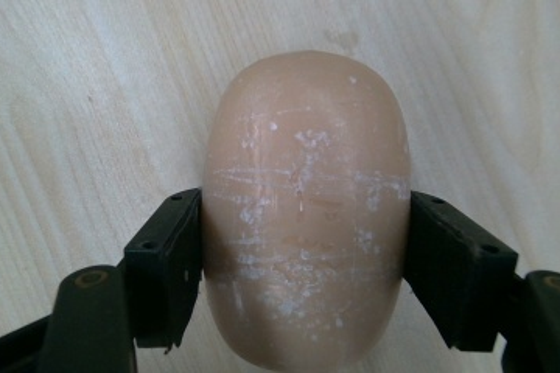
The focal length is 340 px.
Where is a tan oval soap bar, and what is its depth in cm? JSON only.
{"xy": [307, 190], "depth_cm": 7.6}
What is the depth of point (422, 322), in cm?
13.2
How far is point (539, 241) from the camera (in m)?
0.13
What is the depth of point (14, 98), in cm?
11.7
